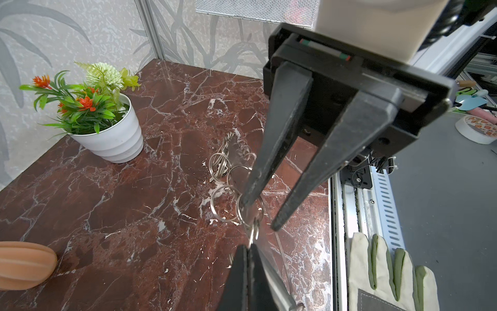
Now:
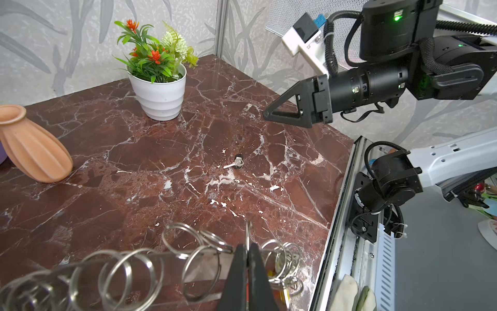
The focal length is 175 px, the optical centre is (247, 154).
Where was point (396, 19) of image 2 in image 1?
out of view
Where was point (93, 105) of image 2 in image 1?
[49, 178]
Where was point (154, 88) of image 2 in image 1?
[103, 137]
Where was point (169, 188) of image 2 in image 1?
[164, 229]
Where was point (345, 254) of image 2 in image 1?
[349, 210]
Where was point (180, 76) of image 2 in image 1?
[127, 107]
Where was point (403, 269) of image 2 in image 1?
[402, 200]
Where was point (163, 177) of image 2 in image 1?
[154, 220]
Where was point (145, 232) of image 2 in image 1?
[158, 284]
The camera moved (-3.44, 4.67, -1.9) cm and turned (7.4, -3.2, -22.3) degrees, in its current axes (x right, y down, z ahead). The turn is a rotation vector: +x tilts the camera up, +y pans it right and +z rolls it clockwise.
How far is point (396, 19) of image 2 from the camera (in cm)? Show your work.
In image 1: out of view, so can't triangulate
Estimated depth ≈ 20.0 cm
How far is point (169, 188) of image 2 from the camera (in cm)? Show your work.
In image 1: (164, 229)
Lens distortion: small, but non-square pixels can throw off triangulation
Estimated depth ≈ 36.3 cm
